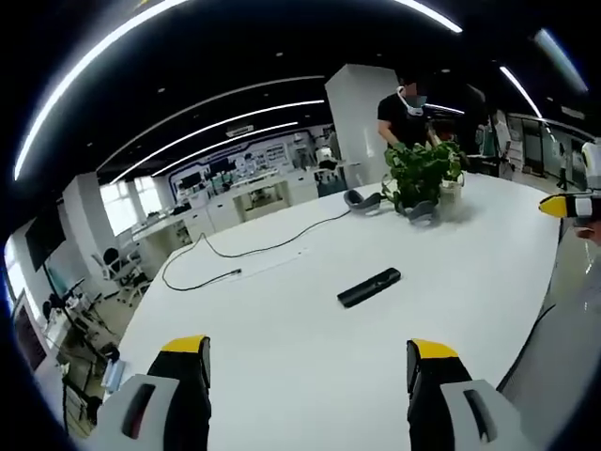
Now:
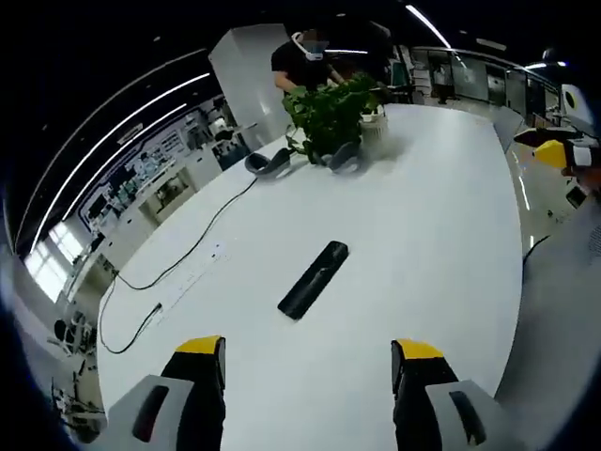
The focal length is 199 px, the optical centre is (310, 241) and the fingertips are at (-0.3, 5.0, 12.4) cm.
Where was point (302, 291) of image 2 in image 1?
[358, 292]
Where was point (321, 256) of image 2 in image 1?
[380, 274]
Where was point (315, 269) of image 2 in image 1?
[372, 281]
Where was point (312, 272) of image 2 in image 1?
[370, 282]
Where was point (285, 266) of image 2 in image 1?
[352, 274]
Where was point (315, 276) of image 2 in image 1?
[371, 285]
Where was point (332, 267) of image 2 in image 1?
[385, 283]
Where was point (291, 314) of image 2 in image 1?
[346, 303]
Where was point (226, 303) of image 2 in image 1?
[298, 285]
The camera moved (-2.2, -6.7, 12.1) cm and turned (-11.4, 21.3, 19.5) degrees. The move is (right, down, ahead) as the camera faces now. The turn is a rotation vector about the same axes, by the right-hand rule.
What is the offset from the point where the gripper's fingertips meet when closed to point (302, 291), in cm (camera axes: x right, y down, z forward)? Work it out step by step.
In image 1: (358, 292)
Lens distortion: small
With the camera's turn undone = (358, 292) rotated by (11.4, -21.3, -19.5) degrees = (291, 245)
Shift in y = 245 - 291 = -46 px
Pixels from centre = 245 - 241 = 4 px
Depth = (focal length × move down - pixels from centre × move ahead) / shift = (199 × (-6.7) - 4 × 12.1) / (-46) = (-1333.3 - 48.4) / (-46) = -1381.7 / (-46) = 30.0 cm
Right of the camera ≈ -1.3 cm
Down from the camera ≈ 7.8 cm
From the fingertips = (right, down, depth) - fingertips = (-1.3, 7.8, 30.0) - (-0.3, 5.0, 12.4) = (-1.0, 2.8, 17.6) cm
Is that point where the fingertips would close? no
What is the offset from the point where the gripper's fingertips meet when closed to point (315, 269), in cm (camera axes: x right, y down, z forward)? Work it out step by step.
In image 1: (372, 281)
Lens distortion: small
With the camera's turn undone = (372, 281) rotated by (11.4, -21.3, -19.5) degrees = (300, 231)
Shift in y = 231 - 269 = -38 px
Pixels from centre = 231 - 241 = -10 px
Depth = (focal length × move down - pixels from centre × move ahead) / shift = (199 × (-6.7) - (-10) × 12.1) / (-38) = (-1333.3 - (-121)) / (-38) = -1212.3 / (-38) = 31.9 cm
Right of the camera = (x - centre x) × depth / focal length = (315 - 310) × 31.9 / 199 = 0.8 cm
Down from the camera = (y - centre y) × depth / focal length = (269 - 241) × 31.9 / 199 = 4.5 cm
From the fingertips = (right, down, depth) - fingertips = (0.8, 4.5, 31.9) - (-0.3, 5.0, 12.4) = (1.1, -0.5, 19.5) cm
Is that point where the fingertips would close? no
